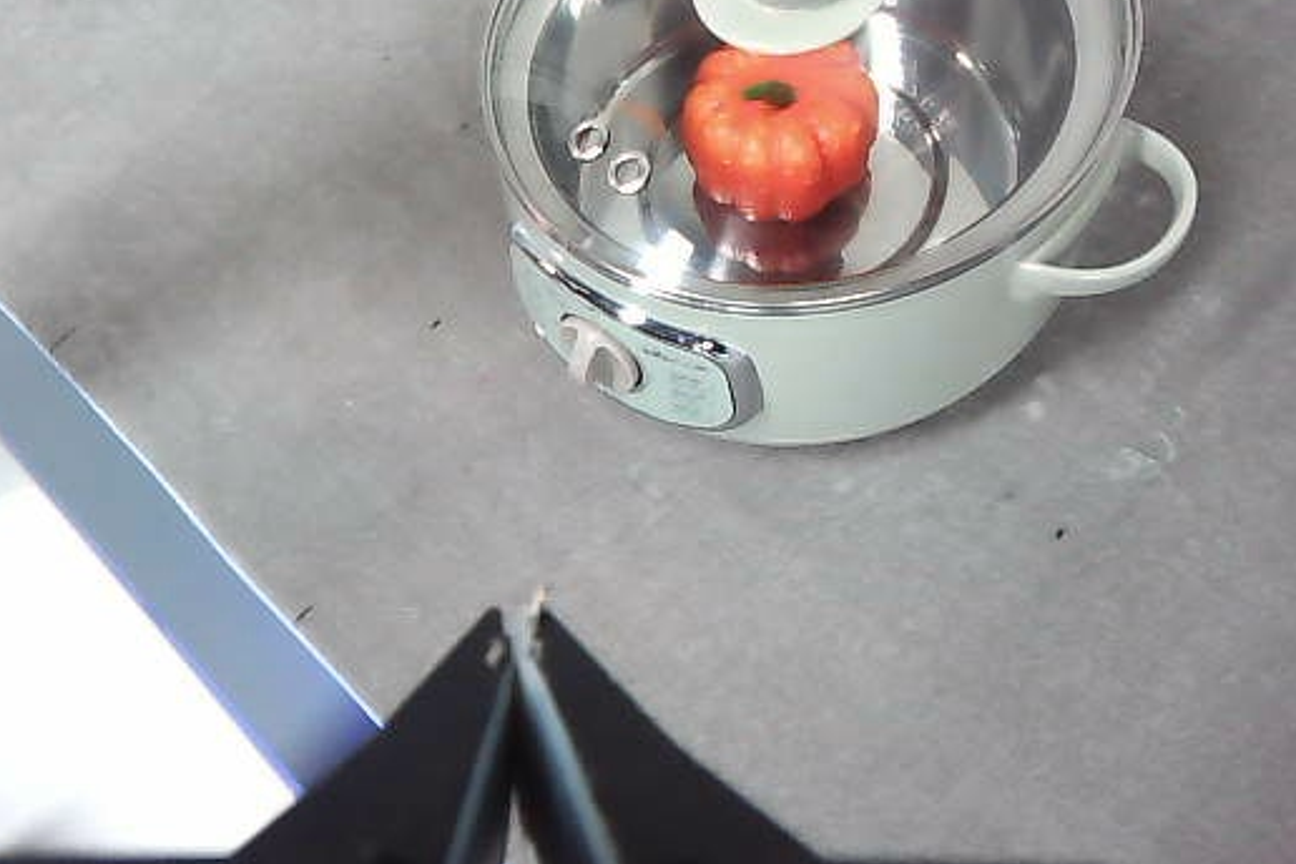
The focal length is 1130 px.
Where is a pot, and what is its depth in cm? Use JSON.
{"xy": [995, 43], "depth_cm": 46.7}
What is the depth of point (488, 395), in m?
0.55
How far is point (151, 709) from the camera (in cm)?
51.6
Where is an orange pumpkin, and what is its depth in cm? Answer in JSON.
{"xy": [779, 126], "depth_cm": 44.8}
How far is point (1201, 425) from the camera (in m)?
0.47
